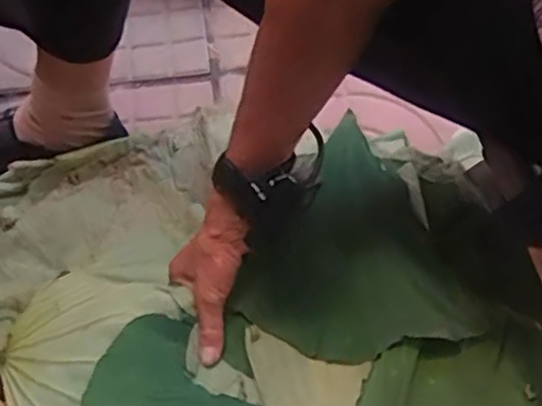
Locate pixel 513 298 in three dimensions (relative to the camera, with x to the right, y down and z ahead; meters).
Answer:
(0.214, 0.085, 0.611)

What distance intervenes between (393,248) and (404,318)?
0.069m

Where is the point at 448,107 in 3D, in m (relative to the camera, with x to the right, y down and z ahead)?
(0.123, -0.066, 0.484)

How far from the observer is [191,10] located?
90.3 centimetres

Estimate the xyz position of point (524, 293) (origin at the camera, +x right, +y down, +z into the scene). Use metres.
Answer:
(0.224, 0.080, 0.612)

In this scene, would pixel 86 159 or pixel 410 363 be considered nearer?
pixel 410 363

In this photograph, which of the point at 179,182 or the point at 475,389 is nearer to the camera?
the point at 475,389

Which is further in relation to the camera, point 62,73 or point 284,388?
point 62,73

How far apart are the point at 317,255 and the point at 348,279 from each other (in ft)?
0.121

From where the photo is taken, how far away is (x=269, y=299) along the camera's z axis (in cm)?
62.7

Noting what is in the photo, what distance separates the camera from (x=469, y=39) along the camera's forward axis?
0.460 metres

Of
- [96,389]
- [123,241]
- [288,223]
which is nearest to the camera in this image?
[96,389]

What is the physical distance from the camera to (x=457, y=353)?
570 mm

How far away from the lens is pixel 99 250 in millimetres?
720

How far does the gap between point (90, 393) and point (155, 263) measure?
18.7 cm

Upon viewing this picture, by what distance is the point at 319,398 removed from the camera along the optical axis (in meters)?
0.574

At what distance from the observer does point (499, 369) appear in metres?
0.574

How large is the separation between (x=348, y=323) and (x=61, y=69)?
0.371 m

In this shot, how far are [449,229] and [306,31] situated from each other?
0.991 ft

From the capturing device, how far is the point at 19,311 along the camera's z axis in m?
0.709

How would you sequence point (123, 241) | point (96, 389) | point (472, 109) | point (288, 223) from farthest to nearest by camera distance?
point (123, 241) > point (288, 223) > point (96, 389) > point (472, 109)

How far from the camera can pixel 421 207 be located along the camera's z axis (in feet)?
2.179

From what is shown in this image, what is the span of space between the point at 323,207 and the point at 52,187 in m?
0.292
